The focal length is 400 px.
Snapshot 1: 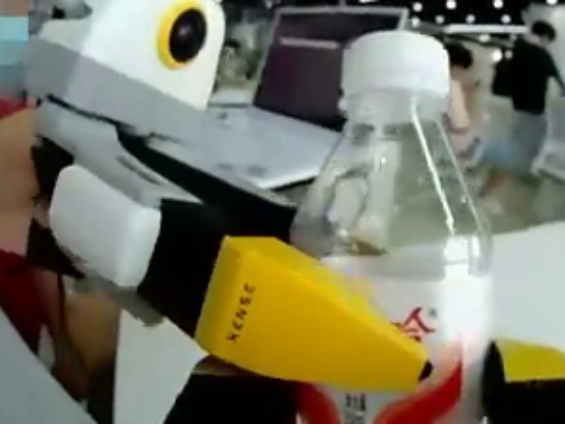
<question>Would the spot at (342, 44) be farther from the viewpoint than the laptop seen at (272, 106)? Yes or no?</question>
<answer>No.</answer>
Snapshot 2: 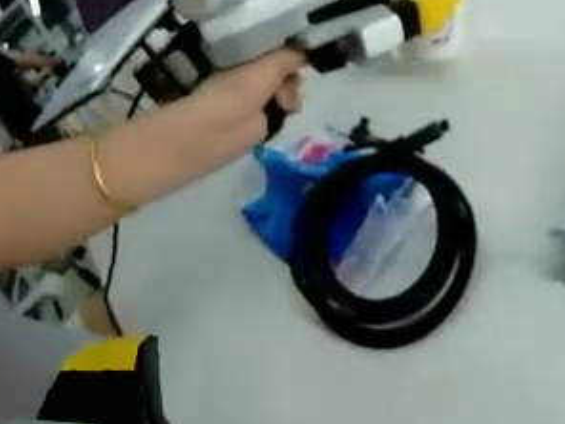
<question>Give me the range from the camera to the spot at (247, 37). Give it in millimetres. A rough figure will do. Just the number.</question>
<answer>226</answer>
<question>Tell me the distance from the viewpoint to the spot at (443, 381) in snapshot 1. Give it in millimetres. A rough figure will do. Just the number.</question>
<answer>82</answer>
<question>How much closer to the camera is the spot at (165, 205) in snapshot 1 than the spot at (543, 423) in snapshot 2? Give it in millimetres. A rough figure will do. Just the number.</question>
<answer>36</answer>
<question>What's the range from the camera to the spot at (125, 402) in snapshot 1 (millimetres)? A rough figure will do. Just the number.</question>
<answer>333</answer>
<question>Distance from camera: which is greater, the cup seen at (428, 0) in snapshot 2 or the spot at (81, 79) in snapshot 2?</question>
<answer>spot at (81, 79) in snapshot 2</answer>
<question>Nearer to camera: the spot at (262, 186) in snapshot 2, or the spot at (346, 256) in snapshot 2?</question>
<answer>spot at (346, 256) in snapshot 2</answer>
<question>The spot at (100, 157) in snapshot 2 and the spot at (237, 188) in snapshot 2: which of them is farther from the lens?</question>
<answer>spot at (237, 188) in snapshot 2</answer>
